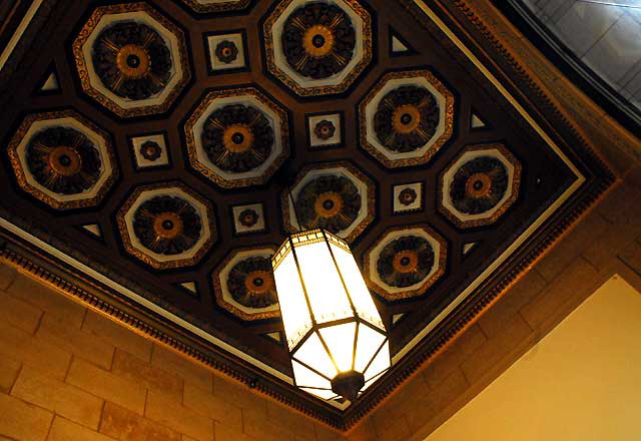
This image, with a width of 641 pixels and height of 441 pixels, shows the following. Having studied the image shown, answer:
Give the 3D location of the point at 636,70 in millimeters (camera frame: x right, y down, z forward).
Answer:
(1781, -844, 2844)

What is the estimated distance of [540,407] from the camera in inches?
149

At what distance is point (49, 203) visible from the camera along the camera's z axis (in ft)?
12.7

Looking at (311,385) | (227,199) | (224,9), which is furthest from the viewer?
(227,199)

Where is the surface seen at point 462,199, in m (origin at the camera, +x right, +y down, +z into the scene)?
(1.28, -0.19, 4.57)

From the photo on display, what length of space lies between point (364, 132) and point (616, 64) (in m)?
1.89

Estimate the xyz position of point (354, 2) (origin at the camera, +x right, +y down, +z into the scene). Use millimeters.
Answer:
(245, -1589, 3682)

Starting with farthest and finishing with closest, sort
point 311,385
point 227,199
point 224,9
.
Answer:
1. point 227,199
2. point 224,9
3. point 311,385

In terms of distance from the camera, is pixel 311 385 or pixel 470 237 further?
pixel 470 237

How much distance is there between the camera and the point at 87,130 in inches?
149

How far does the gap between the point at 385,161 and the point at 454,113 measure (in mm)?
692

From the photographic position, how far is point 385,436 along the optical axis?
465 centimetres

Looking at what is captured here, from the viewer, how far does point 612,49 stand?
9.48 ft

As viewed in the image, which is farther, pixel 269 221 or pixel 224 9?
pixel 269 221

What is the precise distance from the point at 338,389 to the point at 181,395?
6.45 feet

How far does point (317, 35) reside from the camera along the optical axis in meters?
3.78

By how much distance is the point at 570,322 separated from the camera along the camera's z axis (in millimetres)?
3885

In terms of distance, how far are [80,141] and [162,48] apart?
37.3 inches

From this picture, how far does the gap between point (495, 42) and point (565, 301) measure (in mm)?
2070

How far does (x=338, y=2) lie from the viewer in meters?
3.68

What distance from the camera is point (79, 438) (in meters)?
3.05

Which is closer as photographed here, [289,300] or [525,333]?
[289,300]

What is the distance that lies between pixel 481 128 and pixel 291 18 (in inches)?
71.3
